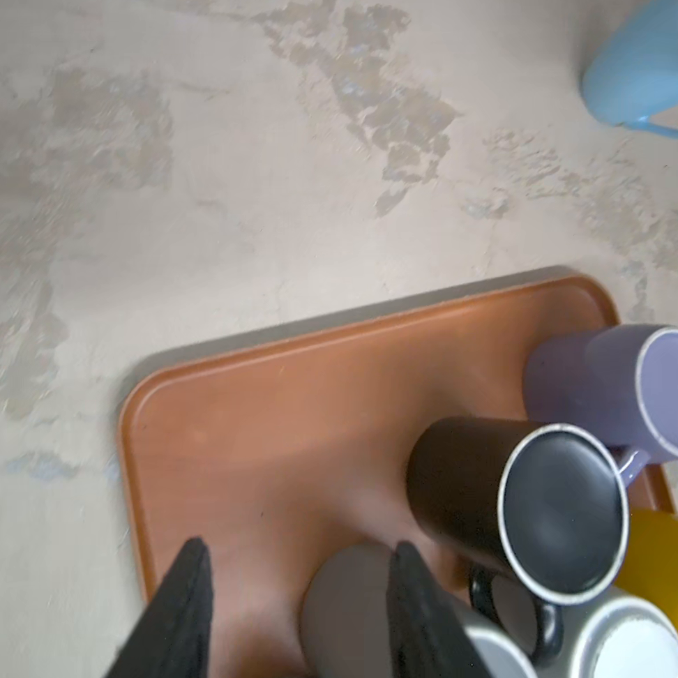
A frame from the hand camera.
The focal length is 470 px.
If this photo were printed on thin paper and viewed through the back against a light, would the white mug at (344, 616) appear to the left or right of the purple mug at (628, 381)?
Right
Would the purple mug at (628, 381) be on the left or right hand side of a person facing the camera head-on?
Left
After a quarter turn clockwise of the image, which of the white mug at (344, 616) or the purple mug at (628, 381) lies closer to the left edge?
The white mug
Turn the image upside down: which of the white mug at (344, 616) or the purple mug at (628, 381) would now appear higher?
The white mug
